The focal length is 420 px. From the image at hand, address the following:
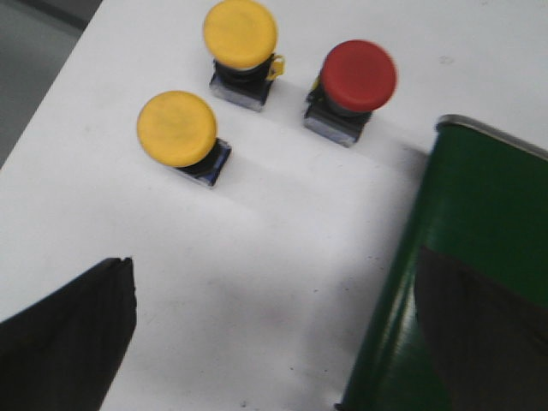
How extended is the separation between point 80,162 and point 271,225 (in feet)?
0.418

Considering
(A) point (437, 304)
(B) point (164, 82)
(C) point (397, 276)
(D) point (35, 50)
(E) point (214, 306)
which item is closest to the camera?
(A) point (437, 304)

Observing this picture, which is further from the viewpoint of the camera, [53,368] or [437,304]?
[437,304]

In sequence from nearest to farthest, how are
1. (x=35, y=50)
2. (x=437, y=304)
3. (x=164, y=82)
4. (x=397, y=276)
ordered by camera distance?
(x=437, y=304)
(x=397, y=276)
(x=164, y=82)
(x=35, y=50)

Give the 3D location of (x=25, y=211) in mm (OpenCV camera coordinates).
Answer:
(-154, 15, 261)

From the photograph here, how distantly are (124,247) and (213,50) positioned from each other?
133 millimetres

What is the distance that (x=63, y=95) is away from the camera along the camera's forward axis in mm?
277

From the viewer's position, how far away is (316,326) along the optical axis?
257 mm

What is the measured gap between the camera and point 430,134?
28.3 centimetres

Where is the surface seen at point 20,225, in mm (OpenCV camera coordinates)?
(-156, 24, 259)

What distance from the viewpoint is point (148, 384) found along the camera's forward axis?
248 millimetres

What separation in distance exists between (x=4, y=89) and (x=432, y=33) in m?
1.085

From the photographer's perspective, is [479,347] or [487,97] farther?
[487,97]

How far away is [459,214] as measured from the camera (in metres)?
0.206

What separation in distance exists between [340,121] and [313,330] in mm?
127

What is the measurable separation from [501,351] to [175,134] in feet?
0.537

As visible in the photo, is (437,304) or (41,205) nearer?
(437,304)

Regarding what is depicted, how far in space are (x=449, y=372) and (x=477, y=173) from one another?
14.2 centimetres

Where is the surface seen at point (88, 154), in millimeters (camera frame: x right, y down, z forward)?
(-119, -20, 270)

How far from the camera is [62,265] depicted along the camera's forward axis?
10.10 inches

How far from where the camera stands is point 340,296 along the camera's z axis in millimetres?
260

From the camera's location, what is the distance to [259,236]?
0.874ft

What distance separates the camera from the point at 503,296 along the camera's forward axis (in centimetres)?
8.0
